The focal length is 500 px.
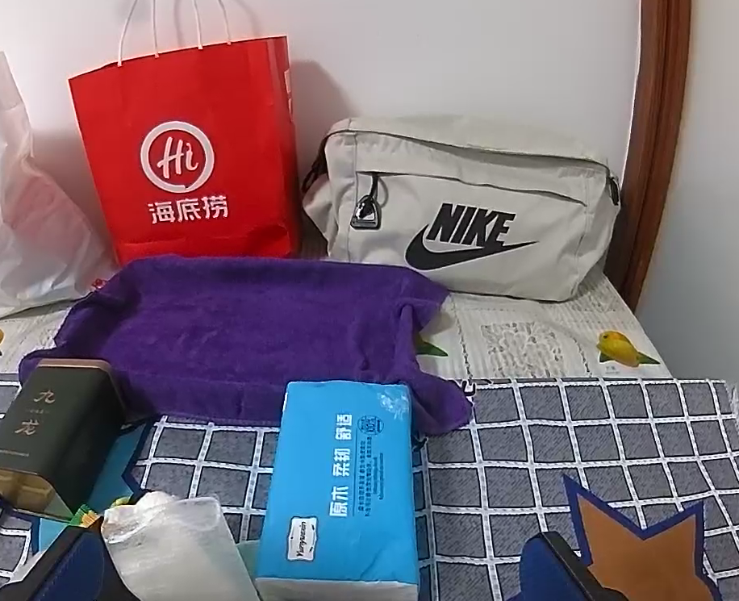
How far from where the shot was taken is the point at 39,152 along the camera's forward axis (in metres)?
0.59

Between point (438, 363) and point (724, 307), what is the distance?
407 millimetres

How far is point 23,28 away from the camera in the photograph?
1.608ft

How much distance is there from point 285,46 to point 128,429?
1.443 feet

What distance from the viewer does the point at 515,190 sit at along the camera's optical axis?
529 millimetres

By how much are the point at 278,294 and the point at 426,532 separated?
320 millimetres

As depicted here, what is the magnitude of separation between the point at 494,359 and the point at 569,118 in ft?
1.30

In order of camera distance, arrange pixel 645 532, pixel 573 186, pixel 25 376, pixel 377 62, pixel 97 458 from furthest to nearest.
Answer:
pixel 377 62 > pixel 573 186 > pixel 25 376 > pixel 97 458 > pixel 645 532

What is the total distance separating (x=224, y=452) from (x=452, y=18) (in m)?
0.57

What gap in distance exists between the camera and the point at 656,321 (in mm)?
687

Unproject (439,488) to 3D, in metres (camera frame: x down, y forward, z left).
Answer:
(0.132, 0.334, -0.052)

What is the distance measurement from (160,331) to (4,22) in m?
0.53

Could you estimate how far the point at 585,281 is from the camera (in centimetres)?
60.7

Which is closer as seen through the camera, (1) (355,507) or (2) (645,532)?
(1) (355,507)

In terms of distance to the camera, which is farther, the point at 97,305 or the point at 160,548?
the point at 97,305

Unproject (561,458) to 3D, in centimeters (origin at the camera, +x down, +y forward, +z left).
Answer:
(11.9, 36.0, -15.5)

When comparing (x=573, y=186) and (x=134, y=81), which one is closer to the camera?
(x=134, y=81)

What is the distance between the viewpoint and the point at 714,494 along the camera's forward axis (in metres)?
0.33

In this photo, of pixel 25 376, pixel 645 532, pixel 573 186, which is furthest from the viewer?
pixel 573 186

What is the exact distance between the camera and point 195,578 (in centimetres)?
21.2

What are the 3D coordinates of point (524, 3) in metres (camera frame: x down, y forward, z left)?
(-0.399, 0.552, -0.212)

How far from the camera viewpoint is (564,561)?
8.5cm

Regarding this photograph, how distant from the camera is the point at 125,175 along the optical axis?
513mm
